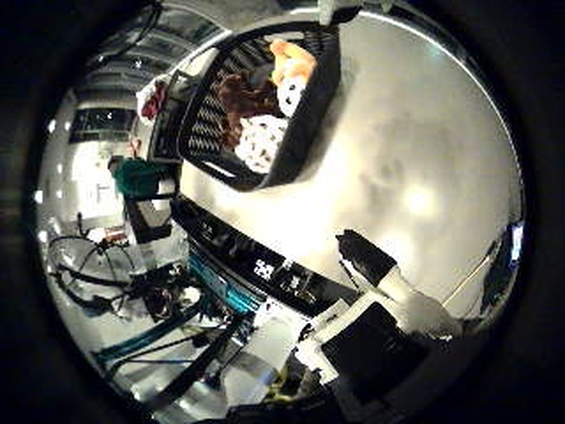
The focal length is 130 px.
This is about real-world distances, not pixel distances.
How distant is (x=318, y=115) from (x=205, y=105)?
28.9 cm

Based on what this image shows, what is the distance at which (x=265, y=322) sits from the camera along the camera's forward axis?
0.285 m

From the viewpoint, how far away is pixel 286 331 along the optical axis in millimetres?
261

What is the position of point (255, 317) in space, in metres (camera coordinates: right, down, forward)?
(-0.071, 0.309, 0.310)

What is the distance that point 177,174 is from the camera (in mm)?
1739

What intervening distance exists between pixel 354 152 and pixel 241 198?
29.8 centimetres

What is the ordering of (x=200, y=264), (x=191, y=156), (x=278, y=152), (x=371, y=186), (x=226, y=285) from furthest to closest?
(x=200, y=264) > (x=226, y=285) > (x=191, y=156) > (x=371, y=186) > (x=278, y=152)

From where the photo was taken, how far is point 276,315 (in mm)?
271

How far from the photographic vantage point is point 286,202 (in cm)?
30.4

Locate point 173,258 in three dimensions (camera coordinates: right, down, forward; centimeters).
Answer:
(-38.9, 18.3, 38.7)

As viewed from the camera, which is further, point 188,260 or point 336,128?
point 188,260

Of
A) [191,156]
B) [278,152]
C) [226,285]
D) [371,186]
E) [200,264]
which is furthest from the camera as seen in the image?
[200,264]

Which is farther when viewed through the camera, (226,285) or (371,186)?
(226,285)

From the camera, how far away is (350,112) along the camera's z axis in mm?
218

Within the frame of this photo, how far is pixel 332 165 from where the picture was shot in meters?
0.253

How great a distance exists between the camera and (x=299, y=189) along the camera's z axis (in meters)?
0.289

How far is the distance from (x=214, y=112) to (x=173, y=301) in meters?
0.718

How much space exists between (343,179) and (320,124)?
124mm

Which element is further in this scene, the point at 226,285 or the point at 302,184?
the point at 226,285

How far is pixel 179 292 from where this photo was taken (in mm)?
422

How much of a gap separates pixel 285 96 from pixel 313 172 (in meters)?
0.165

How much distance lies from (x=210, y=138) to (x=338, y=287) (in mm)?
1169

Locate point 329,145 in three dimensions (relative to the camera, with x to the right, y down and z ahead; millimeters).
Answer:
(101, -131, 250)
